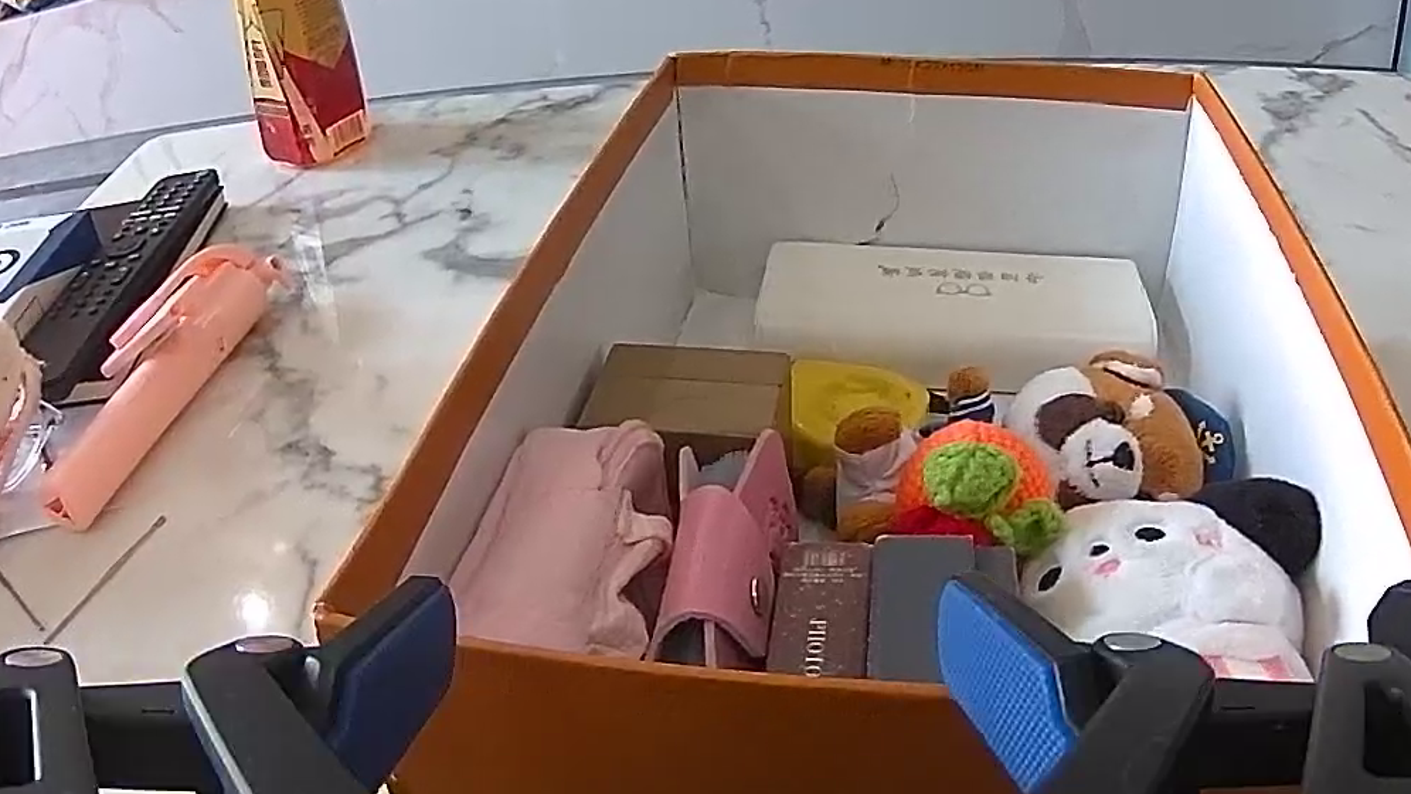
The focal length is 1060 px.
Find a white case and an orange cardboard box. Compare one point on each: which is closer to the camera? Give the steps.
White case: at (949, 304), depth ≈ 40.8 cm
Orange cardboard box: at (546, 247), depth ≈ 29.7 cm
Comparison: 29.7 < 40.8
Answer: orange cardboard box
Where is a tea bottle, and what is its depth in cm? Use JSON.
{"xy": [298, 41], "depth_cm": 60.9}
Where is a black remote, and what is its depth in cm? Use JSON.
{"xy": [135, 261], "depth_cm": 50.5}
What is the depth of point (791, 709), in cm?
16.4
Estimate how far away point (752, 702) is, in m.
0.165
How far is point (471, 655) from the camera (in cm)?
17.2
